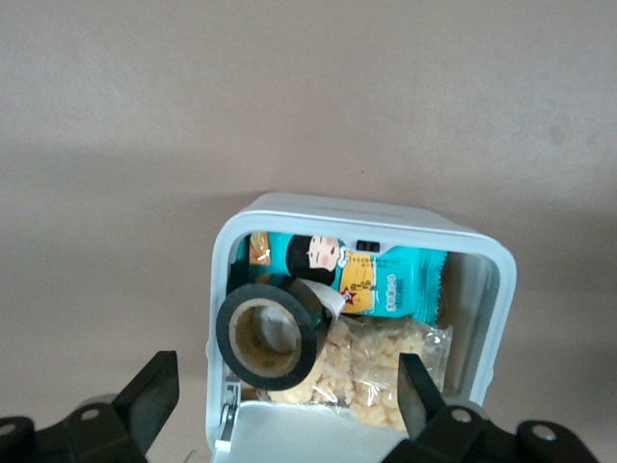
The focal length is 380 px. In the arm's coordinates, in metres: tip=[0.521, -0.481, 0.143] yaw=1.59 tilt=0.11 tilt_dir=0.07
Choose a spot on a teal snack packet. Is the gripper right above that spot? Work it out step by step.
Teal snack packet: pixel (395, 284)
Spot straight below the gripper: (290, 356)
Error right in the picture: about 0.055 m
Error up in the picture: about 0.031 m
Picture right, in the arm's axes = (cos(yaw), sin(yaw)) = (cos(1.59), sin(1.59)) = (-0.019, 1.000)
Picture up, in the arm's axes = (-sin(yaw), cos(yaw)) = (-1.000, -0.019)
Move = error right * picture right + error up * picture up = 0.055 * (-0.019, 1.000) + 0.031 * (-1.000, -0.019) = (-0.032, 0.054) m
Goal = tip + move = (0.521, -0.481) + (-0.032, 0.054) = (0.489, -0.427) m
Length of the move = sqrt((-0.032)^2 + 0.054^2) = 0.063 m
Lined up (within 0.02 m)? 0.063 >= 0.02, so no
